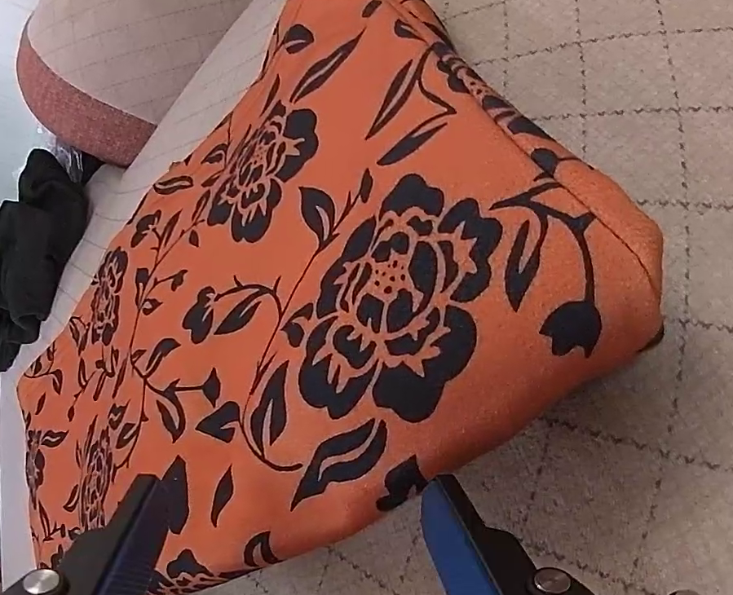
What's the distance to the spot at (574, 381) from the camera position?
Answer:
about 4.0 inches
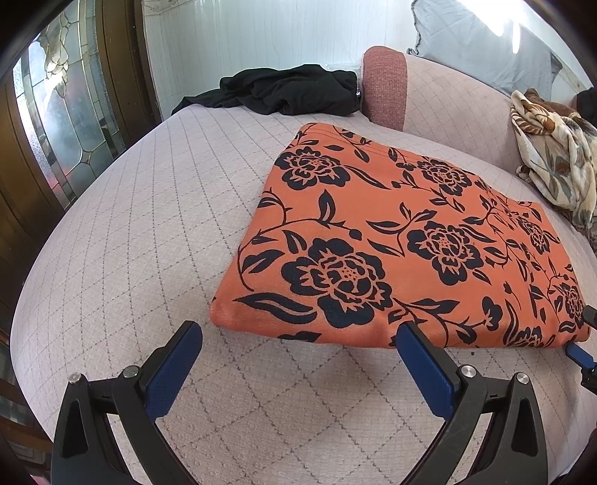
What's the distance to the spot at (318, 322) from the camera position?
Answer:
about 5.2 inches
